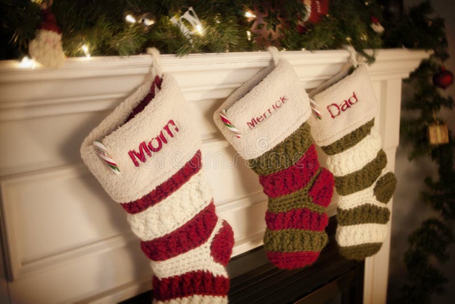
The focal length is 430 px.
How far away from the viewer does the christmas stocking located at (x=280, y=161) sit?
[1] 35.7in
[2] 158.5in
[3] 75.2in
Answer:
[1]
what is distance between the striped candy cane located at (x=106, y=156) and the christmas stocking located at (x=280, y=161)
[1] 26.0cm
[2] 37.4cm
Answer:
[2]
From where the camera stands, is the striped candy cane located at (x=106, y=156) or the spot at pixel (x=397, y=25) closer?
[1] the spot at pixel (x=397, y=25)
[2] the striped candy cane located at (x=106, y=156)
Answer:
[2]
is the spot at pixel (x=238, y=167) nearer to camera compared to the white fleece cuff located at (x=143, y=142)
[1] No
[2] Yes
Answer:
[1]
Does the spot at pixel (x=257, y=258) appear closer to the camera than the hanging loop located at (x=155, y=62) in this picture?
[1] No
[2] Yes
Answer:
[1]
